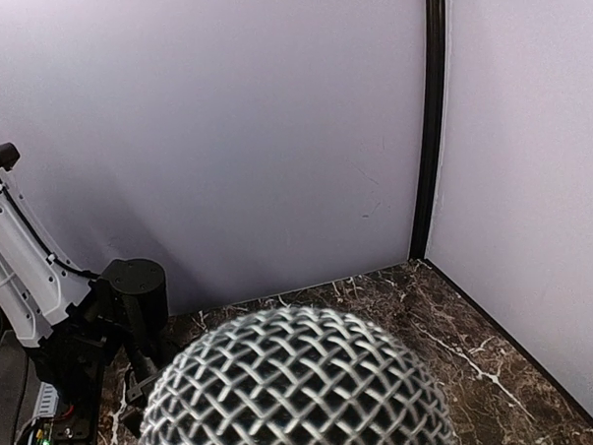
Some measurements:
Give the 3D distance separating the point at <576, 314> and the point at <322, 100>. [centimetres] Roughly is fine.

58 centimeters.

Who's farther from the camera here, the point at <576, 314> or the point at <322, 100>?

The point at <322, 100>.

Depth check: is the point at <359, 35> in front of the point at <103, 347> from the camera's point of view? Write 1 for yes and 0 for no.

0

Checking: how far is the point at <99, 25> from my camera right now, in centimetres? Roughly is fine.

41 centimeters.

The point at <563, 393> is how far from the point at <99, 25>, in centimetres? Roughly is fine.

97 centimeters.

